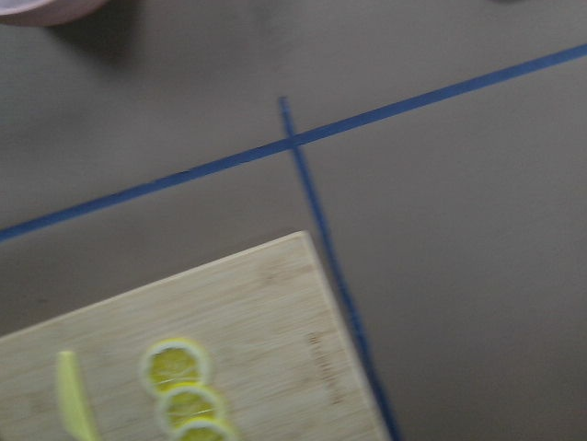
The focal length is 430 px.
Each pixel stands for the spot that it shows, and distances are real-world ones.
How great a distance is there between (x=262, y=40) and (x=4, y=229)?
0.941 ft

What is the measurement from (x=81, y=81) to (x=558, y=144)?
0.424m

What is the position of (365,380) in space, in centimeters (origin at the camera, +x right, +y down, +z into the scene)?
(6.5, 14.4, 38.5)

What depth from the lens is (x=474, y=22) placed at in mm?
370

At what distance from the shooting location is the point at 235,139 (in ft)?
1.241

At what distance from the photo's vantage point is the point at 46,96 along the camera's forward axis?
377 mm

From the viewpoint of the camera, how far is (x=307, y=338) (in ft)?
1.217

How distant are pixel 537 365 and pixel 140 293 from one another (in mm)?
363

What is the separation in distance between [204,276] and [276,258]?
0.210ft

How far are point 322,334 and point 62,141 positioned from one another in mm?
286

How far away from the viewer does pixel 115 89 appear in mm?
377

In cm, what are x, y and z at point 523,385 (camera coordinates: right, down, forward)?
(21.0, 15.1, 38.9)

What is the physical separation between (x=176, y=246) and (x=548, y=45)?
372 millimetres

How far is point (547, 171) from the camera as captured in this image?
379 millimetres

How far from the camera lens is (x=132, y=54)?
37.4 centimetres

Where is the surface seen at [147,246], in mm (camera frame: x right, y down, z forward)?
(-131, 23, 385)

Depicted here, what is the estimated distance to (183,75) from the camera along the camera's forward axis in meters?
0.375

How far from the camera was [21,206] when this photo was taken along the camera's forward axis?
38.5 centimetres
